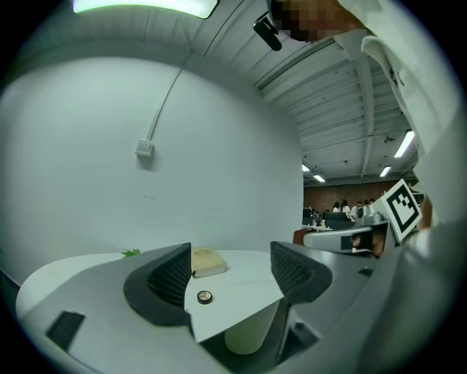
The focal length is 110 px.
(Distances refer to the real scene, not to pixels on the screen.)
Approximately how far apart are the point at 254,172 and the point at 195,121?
0.665 metres

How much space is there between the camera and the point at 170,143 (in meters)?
0.627

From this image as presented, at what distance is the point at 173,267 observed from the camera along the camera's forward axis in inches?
2.38

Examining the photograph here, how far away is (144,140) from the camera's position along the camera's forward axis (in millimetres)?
506

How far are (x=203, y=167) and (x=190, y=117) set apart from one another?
403mm

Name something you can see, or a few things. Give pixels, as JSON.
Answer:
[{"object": "round compact", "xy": [205, 297]}]

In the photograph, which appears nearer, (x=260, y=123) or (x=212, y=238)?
(x=212, y=238)

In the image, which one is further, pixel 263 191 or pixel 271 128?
pixel 271 128

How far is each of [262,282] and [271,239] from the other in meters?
0.788

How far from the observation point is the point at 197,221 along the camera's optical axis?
2.286 feet

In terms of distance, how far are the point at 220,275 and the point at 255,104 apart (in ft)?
5.264

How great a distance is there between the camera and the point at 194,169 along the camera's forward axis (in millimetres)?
709

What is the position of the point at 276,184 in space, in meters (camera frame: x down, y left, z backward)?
(-0.047, -0.483, -1.184)

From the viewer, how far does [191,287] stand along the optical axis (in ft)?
1.064

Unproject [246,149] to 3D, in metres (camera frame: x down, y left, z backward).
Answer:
(-0.364, -0.128, -0.977)

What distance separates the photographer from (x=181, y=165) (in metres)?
0.664

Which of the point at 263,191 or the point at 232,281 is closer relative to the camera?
the point at 232,281

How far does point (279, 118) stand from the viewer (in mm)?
1396
